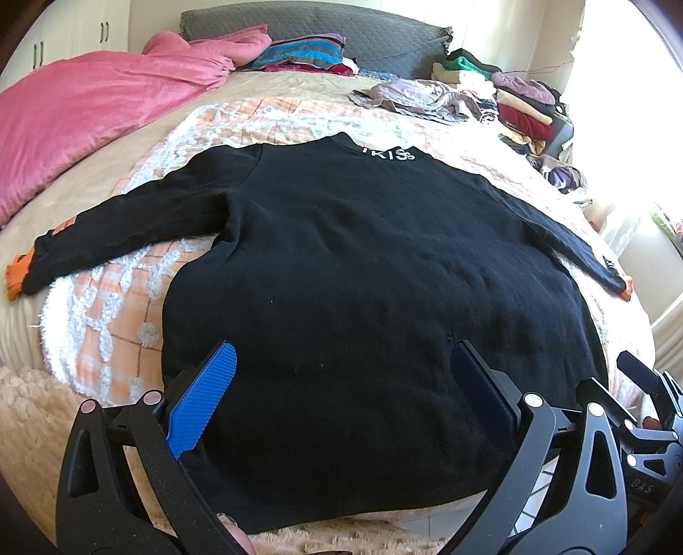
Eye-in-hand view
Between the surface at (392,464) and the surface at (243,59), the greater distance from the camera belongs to the surface at (243,59).
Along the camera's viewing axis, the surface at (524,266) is 244 millimetres out.
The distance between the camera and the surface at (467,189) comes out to 349 millimetres.
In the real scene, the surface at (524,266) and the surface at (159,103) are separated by 916 millimetres, point to point.
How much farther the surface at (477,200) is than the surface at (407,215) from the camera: 62 millimetres.
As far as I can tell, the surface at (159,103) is 508 millimetres from the camera.
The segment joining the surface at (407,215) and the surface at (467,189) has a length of 154 millimetres.
